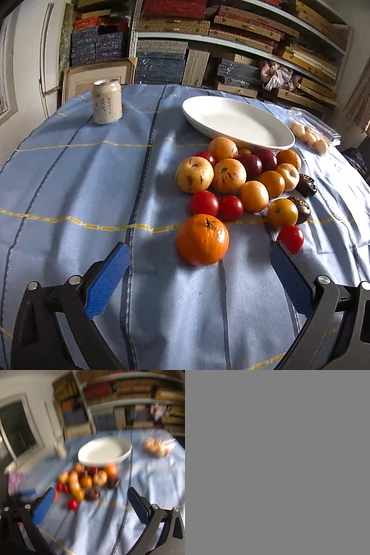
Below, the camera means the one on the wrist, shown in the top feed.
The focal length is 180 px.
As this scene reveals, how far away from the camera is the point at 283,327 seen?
4.00 inches

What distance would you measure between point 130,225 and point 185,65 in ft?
4.70

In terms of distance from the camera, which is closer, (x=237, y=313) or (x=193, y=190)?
(x=237, y=313)

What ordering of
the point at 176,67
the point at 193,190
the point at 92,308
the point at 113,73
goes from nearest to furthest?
the point at 92,308
the point at 193,190
the point at 113,73
the point at 176,67

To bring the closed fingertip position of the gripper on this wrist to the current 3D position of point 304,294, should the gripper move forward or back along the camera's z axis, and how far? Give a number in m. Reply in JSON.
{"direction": "back", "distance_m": 0.073}

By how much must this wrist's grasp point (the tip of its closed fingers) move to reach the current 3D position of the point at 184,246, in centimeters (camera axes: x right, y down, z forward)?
(-1.2, 0.9, 0.7)

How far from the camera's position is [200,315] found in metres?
0.11

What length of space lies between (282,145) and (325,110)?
1.57 metres

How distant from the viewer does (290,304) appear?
0.12 m

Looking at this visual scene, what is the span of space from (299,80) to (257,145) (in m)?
1.48

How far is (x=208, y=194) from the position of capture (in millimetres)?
180

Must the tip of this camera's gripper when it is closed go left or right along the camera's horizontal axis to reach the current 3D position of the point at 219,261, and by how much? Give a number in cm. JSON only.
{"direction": "right", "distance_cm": 2.1}

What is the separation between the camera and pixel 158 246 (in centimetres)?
15.7

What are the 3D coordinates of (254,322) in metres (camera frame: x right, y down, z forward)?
(0.059, 0.120, 0.109)

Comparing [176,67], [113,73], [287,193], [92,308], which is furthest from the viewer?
[176,67]

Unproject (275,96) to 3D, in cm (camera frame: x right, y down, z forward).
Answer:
(74.0, -76.1, 119.8)

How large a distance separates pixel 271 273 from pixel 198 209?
10.2 cm

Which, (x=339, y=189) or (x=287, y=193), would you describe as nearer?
(x=287, y=193)

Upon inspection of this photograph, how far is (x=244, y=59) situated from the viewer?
3.736ft

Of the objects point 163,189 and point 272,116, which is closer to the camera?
point 163,189

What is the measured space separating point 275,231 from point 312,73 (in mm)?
1686

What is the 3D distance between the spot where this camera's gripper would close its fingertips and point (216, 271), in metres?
0.04

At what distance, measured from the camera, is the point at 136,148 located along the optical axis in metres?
0.27

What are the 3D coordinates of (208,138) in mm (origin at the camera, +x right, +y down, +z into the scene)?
(43, -87, 318)

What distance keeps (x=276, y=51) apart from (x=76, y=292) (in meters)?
1.70

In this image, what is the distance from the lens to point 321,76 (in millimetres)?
997

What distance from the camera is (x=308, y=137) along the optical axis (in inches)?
15.18
